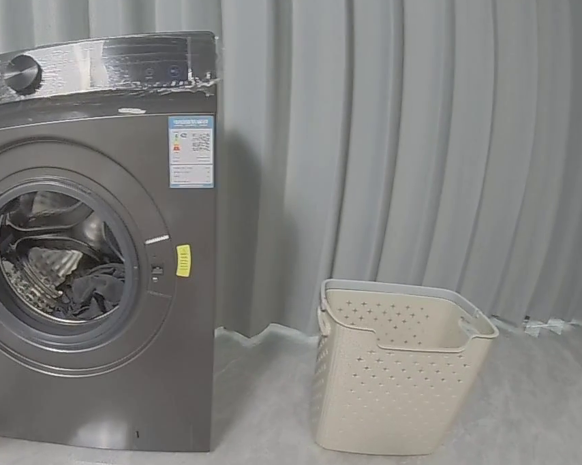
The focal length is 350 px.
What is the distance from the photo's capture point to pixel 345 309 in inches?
37.47

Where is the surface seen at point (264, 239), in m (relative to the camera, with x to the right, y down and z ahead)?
(-0.088, 0.024, 1.223)

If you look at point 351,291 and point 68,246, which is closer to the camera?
point 68,246

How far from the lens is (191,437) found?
2.207ft

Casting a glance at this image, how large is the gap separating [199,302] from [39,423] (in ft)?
1.628

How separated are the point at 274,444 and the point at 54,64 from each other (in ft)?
3.028

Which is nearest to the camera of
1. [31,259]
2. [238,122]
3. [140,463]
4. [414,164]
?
[140,463]

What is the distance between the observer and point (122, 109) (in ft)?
1.613

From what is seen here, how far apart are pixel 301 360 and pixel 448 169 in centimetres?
88.2

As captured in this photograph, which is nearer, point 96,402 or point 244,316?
point 96,402

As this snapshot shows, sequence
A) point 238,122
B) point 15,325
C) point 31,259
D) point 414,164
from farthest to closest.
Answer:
point 414,164
point 238,122
point 31,259
point 15,325

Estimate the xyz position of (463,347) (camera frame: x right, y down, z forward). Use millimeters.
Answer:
(380, 227, 732)

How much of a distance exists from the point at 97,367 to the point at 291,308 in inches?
33.47

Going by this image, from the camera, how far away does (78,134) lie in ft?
1.586

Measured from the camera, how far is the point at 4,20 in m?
0.793

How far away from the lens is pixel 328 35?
1092 millimetres

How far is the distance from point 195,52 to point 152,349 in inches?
20.45

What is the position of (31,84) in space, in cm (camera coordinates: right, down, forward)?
(-37.1, -24.8, 42.8)

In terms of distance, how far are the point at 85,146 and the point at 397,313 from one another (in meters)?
0.847

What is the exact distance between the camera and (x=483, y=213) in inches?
55.92

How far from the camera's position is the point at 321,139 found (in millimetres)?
1191

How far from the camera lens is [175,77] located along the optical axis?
49.7 centimetres

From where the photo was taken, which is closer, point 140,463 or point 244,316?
point 140,463
